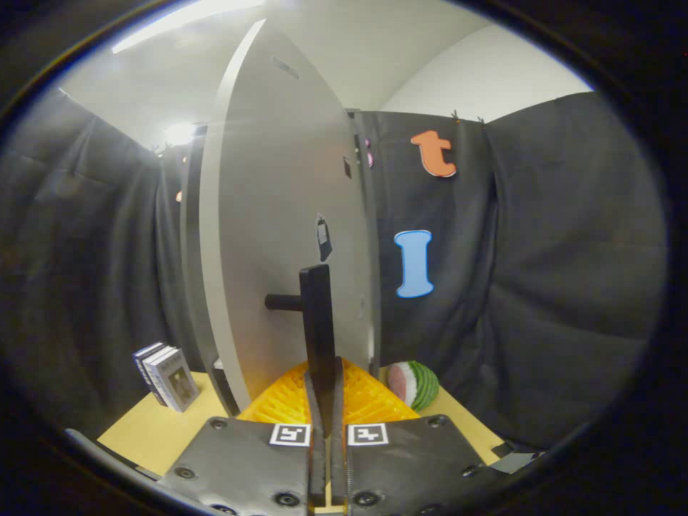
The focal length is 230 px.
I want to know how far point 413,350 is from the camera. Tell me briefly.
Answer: About 88.3cm from the camera.
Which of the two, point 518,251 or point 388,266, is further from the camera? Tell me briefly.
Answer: Point 388,266 is the farther one.
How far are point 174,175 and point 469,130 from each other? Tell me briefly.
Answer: That's roughly 130.3cm.
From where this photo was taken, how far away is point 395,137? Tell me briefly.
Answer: Roughly 83.4cm.
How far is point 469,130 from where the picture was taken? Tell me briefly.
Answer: Estimated at 74.1cm.
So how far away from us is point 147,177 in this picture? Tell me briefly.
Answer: About 72.6cm from the camera.
